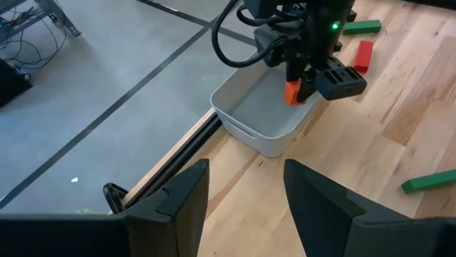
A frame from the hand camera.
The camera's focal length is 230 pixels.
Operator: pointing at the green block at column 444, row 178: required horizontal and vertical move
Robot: 10.6 in to the right and 4.1 in down.
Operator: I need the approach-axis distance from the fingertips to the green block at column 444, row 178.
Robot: 6.4 in from the fingertips.
